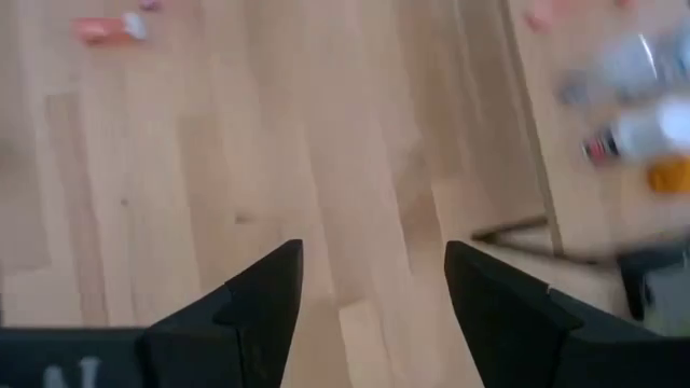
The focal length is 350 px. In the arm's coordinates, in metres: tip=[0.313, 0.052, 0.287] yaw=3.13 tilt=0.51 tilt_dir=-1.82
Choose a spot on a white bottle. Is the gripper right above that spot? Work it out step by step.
White bottle: pixel (648, 135)
Where the gripper would land: (318, 243)
Gap right in the picture ~ 0.232 m
Gap up in the picture ~ 0.083 m
Picture right, in the arm's axes = (cos(yaw), sin(yaw)) = (cos(3.13), sin(3.13)) = (-1.000, 0.012)
Picture up, in the arm's axes = (-sin(yaw), cos(yaw)) = (-0.012, -1.000)
Move = gap right * picture right + gap up * picture up = 0.232 * (-1.000, 0.012) + 0.083 * (-0.012, -1.000) = (-0.233, -0.080) m
New position = tip + move = (0.313, 0.052) + (-0.233, -0.080) = (0.080, -0.028) m
Distance to move = sqrt((-0.233)**2 + (-0.080)**2) = 0.246 m
Lined up (within 0.02 m)? 0.246 >= 0.02, so no
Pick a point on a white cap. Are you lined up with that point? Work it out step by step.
White cap: pixel (135, 27)
Where the gripper would land: (318, 243)
Gap right in the picture ~ -0.208 m
Gap up in the picture ~ 0.235 m
Picture right, in the arm's axes = (cos(yaw), sin(yaw)) = (cos(3.13), sin(3.13)) = (-1.000, 0.012)
Picture up, in the arm's axes = (-sin(yaw), cos(yaw)) = (-0.012, -1.000)
Move = gap right * picture right + gap up * picture up = -0.208 * (-1.000, 0.012) + 0.235 * (-0.012, -1.000) = (0.205, -0.237) m
New position = tip + move = (0.313, 0.052) + (0.205, -0.237) = (0.518, -0.185) m
Distance to move = sqrt(0.205**2 + (-0.237)**2) = 0.313 m
Lined up (within 0.02 m)? 0.313 >= 0.02, so no
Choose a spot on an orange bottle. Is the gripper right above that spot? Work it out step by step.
Orange bottle: pixel (97, 30)
Where the gripper would land: (318, 243)
Gap right in the picture ~ -0.249 m
Gap up in the picture ~ 0.230 m
Picture right, in the arm's axes = (cos(yaw), sin(yaw)) = (cos(3.13), sin(3.13)) = (-1.000, 0.012)
Picture up, in the arm's axes = (-sin(yaw), cos(yaw)) = (-0.012, -1.000)
Move = gap right * picture right + gap up * picture up = -0.249 * (-1.000, 0.012) + 0.230 * (-0.012, -1.000) = (0.246, -0.233) m
New position = tip + move = (0.313, 0.052) + (0.246, -0.233) = (0.559, -0.181) m
Distance to move = sqrt(0.246**2 + (-0.233)**2) = 0.339 m
Lined up (within 0.02 m)? 0.339 >= 0.02, so no
